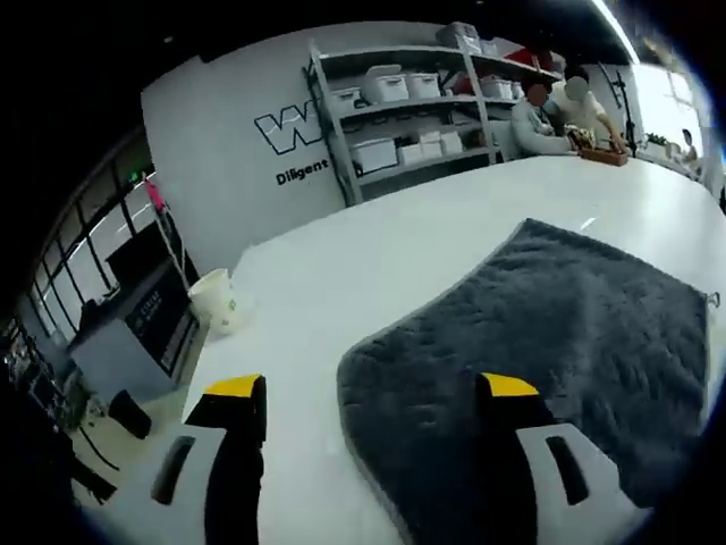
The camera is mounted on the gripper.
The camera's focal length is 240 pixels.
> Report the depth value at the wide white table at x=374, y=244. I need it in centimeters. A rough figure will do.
about 45 centimeters
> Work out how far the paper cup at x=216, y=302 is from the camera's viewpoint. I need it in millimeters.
about 286 millimeters
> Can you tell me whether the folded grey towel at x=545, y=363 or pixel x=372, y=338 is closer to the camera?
the folded grey towel at x=545, y=363
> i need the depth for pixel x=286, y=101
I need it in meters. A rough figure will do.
about 1.82 meters
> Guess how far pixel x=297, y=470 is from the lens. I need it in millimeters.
about 128 millimeters
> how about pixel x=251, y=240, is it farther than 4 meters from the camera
no
